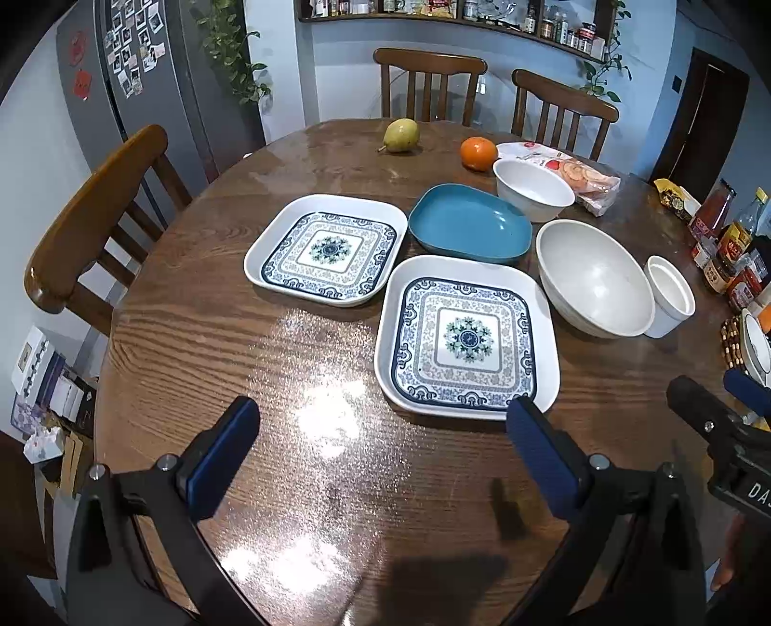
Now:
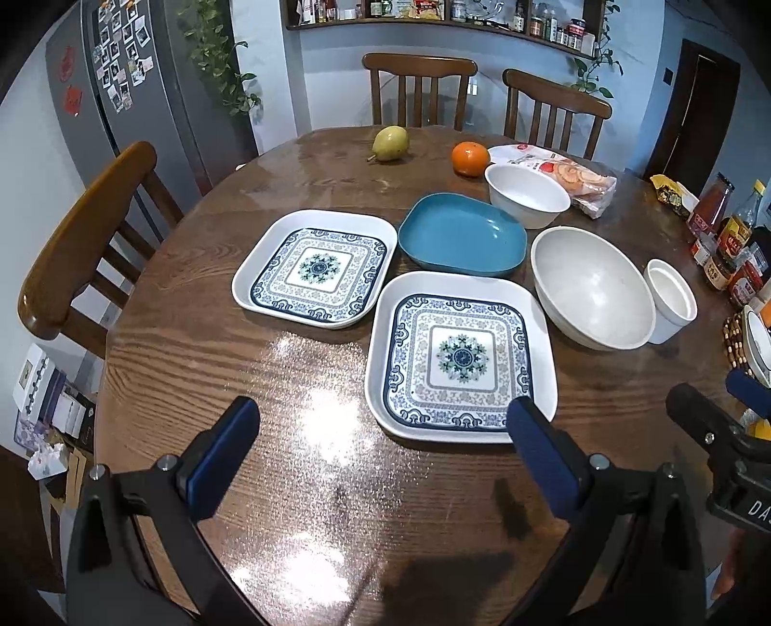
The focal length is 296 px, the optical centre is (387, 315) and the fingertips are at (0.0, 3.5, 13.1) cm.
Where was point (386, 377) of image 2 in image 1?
[394, 354]
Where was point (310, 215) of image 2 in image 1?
[321, 200]
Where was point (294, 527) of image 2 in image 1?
[298, 502]
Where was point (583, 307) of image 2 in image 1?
[586, 300]
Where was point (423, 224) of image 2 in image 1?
[432, 212]
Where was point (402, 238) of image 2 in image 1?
[412, 224]
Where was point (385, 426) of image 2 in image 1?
[393, 400]
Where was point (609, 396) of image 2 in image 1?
[611, 384]
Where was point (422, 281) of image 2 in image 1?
[431, 265]
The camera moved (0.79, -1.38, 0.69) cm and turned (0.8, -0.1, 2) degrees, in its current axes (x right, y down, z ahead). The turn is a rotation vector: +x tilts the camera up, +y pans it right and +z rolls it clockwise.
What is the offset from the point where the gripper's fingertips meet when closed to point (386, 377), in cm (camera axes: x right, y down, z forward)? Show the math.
Same point in image 1: (394, 354)
Lens distortion: small
Without the rotation = (394, 354) rotated by (-0.8, 0.1, -2) degrees = (396, 358)
Disparity in y = 358 - 377 = -19 px
Pixels from centre = 358 - 315 = 43 px
Depth = (focal length · move down - pixels from centre · move ahead) / disparity = (296 · (-1.38) - 43 · 0.69) / (-19) = (-408.48 - 29.67) / (-19) = -438.15 / (-19) = 23.1 cm
Right of the camera ≈ -0.1 cm
Down from the camera ≈ 5.0 cm
Offset = (right, down, depth) - fingertips = (-0.1, 5.0, 23.1) - (0.0, 3.5, 13.1) = (-0.1, 1.5, 10.0) cm
Would closing now pinch that exact spot? no
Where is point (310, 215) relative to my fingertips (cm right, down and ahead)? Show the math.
Same point in image 1: (321, 200)
Lens distortion: small
Without the rotation = (321, 200) rotated by (-0.8, 0.1, -2) degrees = (318, 207)
Disparity in x = 318 - 310 = 8 px, too small to triangulate
Estimated depth ≈ 32.7 cm
Right of the camera ≈ -9.1 cm
Down from the camera ≈ -11.8 cm
Offset = (right, down, depth) - fingertips = (-9.1, -11.8, 32.7) - (0.0, 3.5, 13.1) = (-9.1, -15.3, 19.6) cm
Would closing now pinch that exact spot? no
